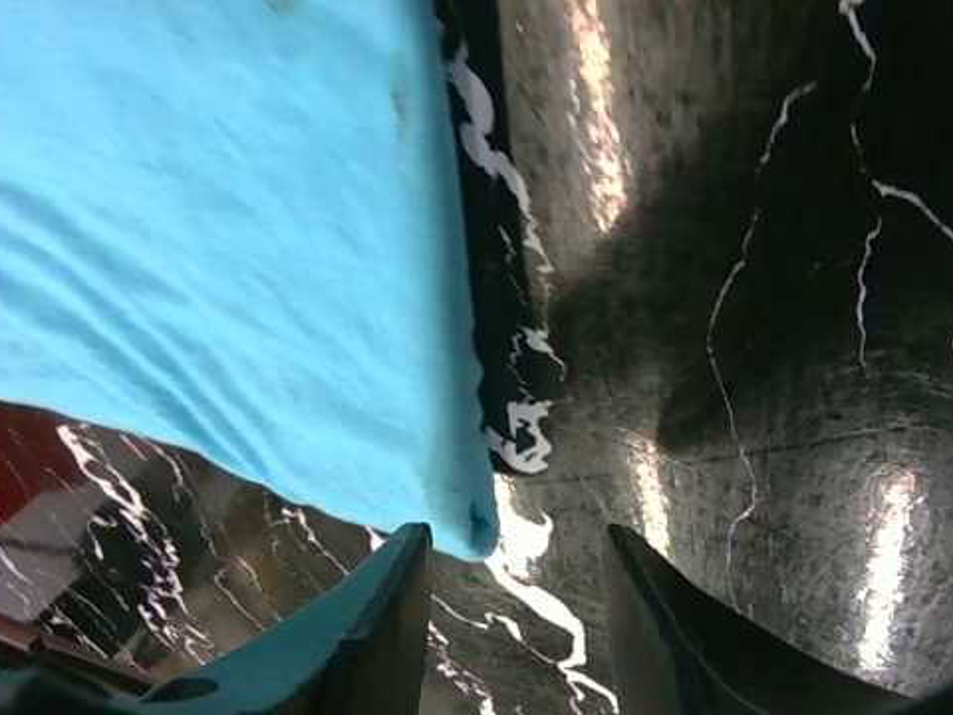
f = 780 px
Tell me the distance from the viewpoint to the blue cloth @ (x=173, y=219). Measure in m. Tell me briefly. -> The distance from the camera to the blue cloth @ (x=173, y=219) is 0.14 meters.
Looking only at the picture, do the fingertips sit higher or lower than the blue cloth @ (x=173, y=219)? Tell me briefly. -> The fingertips are lower in the picture.
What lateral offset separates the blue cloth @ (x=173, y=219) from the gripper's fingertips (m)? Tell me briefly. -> Measured sideways from the fingers, the position of the blue cloth @ (x=173, y=219) is 0.06 meters left.
